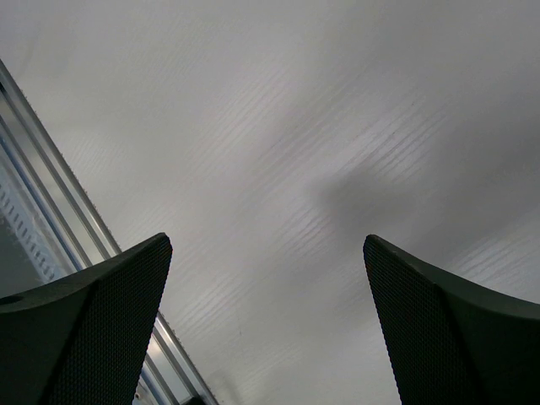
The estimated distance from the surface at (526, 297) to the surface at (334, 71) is 17.2 centimeters.
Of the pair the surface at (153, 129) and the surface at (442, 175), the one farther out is the surface at (153, 129).
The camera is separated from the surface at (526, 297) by 18.1 centimeters.
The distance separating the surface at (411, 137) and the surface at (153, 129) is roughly 20.5 centimeters.
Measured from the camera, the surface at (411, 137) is 19.6 centimeters away.
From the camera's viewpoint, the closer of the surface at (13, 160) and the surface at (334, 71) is the surface at (334, 71).
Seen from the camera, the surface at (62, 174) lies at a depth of 34.6 centimeters.
